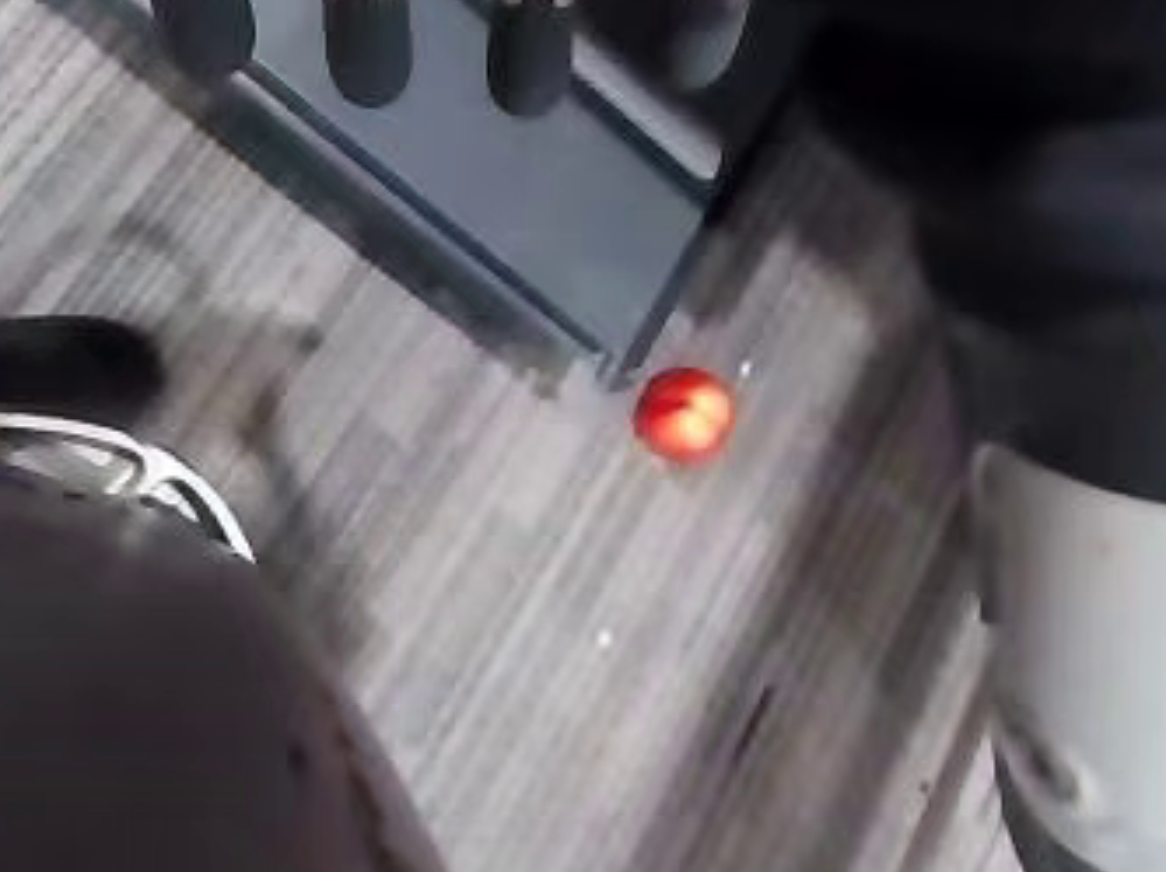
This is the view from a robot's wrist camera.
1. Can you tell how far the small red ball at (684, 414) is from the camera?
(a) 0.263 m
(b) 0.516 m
b
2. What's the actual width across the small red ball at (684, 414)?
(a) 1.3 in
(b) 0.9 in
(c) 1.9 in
c
